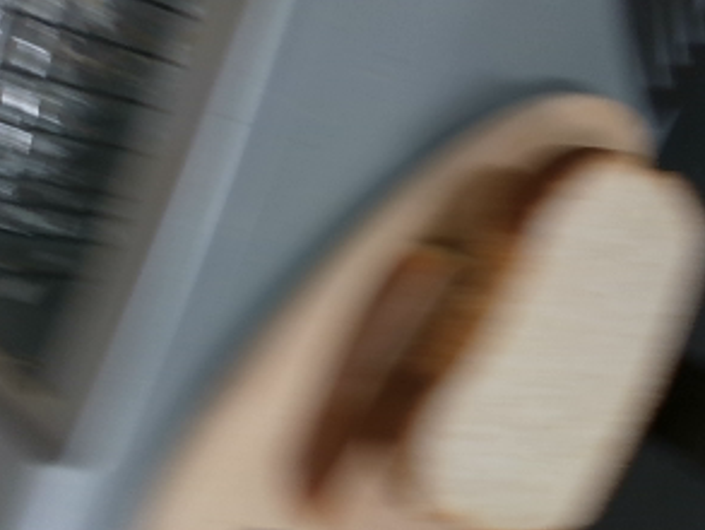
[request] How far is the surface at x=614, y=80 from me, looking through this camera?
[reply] Approximately 25.8 centimeters.
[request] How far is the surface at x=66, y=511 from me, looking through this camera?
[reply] Approximately 18.8 centimeters.
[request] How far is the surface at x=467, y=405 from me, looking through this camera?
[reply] Approximately 17.6 centimeters.
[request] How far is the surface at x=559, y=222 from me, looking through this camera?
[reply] Approximately 17.1 centimeters.
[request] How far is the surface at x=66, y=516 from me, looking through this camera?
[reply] Approximately 18.9 centimeters.
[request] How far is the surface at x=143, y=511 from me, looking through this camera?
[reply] Approximately 19.9 centimeters.
